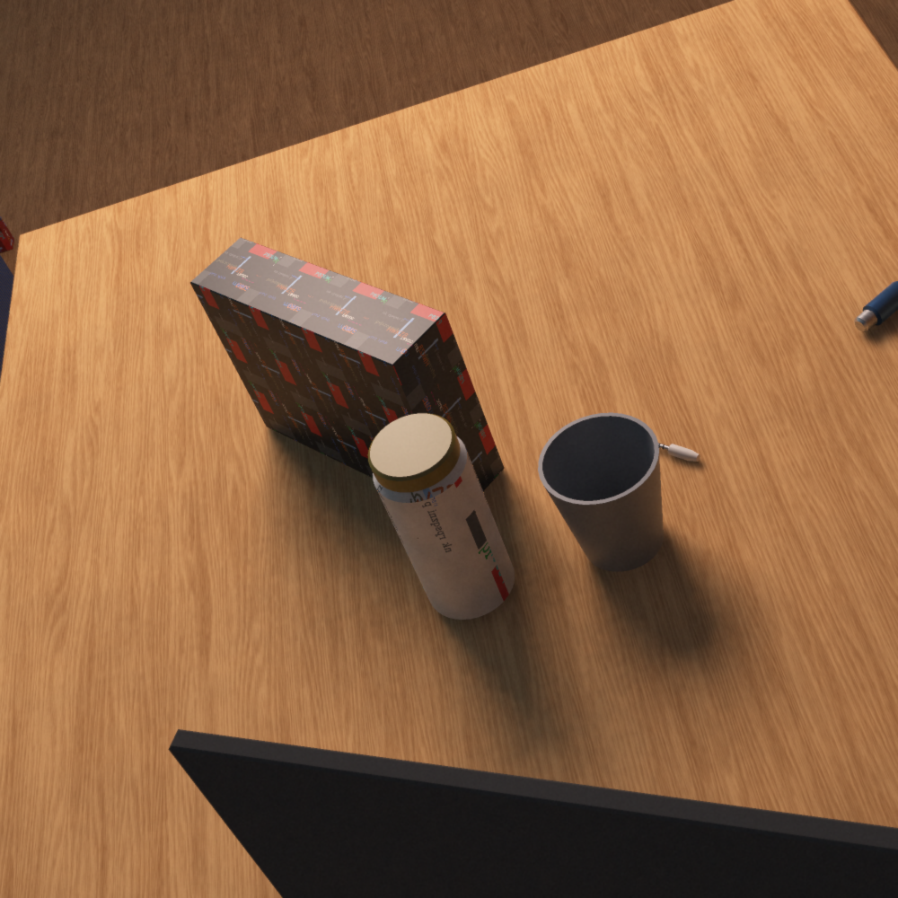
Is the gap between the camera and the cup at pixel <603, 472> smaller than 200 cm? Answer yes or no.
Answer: Yes
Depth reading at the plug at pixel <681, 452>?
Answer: 106.6 cm
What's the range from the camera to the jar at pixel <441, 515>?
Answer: 94.4 cm
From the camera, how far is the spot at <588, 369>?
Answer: 116.4 cm
